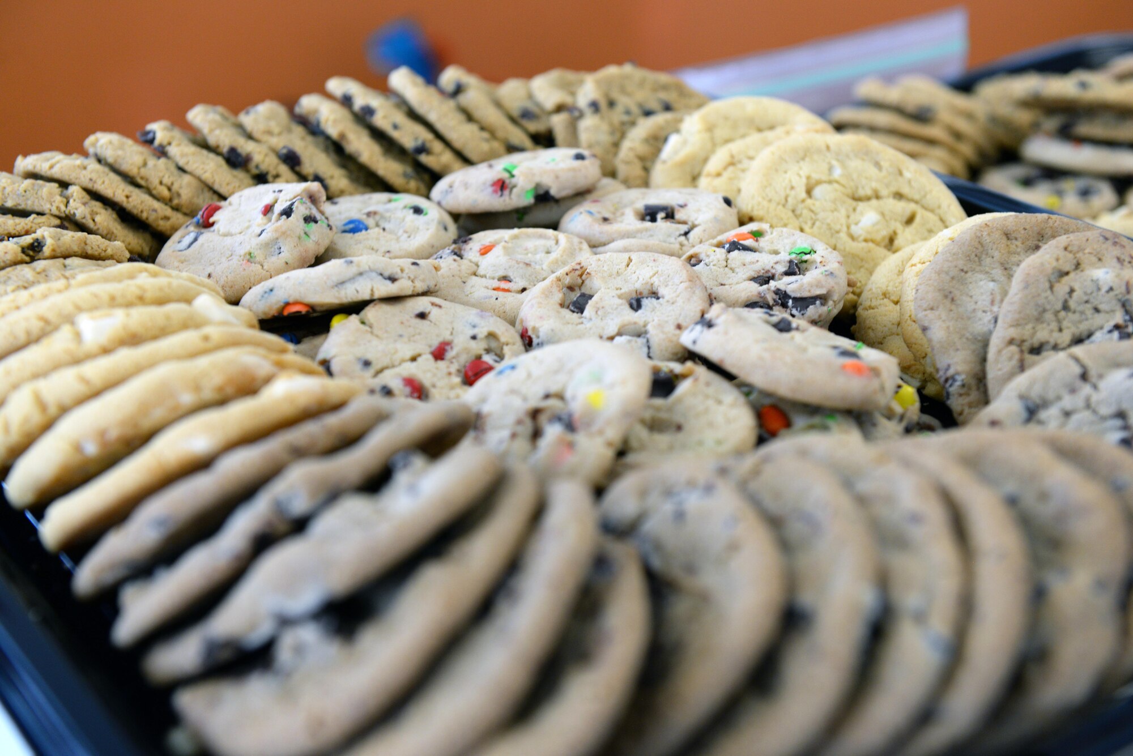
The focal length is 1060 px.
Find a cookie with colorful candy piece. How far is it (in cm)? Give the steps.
Location: (794, 359)
Opposite edges: (690, 327), (896, 388)
Span in pixels = sqrt((896 - 690)^2 + (388 - 327)^2) = 215 px
Actual span ≈ 7.2 cm
Depth = focal length * actual span / span in pixels = 1060 * 7.2 / 215 = 35.5 cm
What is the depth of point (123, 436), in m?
0.316
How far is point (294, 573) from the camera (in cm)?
27.4
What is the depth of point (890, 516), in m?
0.301
